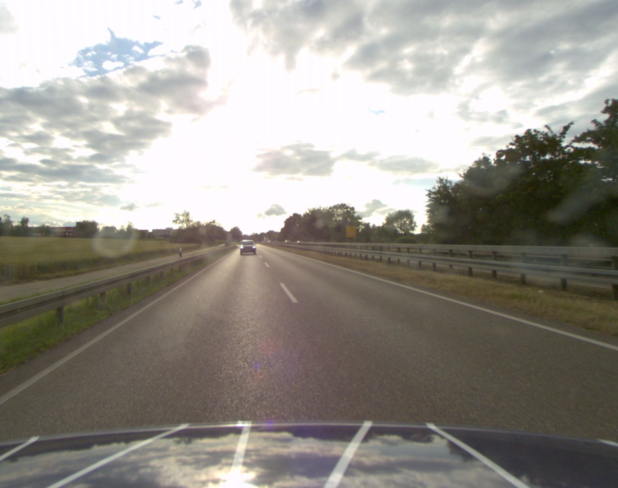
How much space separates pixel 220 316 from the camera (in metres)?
7.60

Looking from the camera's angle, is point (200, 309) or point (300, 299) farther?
point (300, 299)

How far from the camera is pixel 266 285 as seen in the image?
12.8 metres

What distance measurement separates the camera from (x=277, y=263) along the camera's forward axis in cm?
2377

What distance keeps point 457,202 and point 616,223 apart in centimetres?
1610

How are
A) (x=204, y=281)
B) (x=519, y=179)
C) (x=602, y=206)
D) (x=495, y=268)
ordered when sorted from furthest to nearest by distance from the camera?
(x=519, y=179) → (x=602, y=206) → (x=204, y=281) → (x=495, y=268)

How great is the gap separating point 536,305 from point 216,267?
16.5 metres

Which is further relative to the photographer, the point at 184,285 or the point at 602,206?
the point at 602,206

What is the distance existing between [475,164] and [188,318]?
117 ft

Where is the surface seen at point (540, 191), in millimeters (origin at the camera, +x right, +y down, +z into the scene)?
(14956, -3474, 26972)

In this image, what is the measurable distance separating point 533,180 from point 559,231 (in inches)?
152

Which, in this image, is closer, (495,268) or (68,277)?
(495,268)

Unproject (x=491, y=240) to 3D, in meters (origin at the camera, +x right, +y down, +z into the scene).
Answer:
(15.33, -0.26, 34.45)

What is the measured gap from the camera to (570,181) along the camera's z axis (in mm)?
26132

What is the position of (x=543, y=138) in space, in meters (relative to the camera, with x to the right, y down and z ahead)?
(17.03, -7.89, 30.28)

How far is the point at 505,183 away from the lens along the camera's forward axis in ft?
95.6

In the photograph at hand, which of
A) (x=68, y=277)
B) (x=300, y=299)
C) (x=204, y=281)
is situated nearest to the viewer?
(x=300, y=299)

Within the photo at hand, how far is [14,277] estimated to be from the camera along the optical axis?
683 inches

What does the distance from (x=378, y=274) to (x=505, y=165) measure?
64.6 ft

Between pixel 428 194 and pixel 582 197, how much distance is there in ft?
52.2

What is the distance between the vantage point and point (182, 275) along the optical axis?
1649 centimetres

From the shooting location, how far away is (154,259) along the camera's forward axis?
39183 mm

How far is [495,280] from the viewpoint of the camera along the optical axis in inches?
528
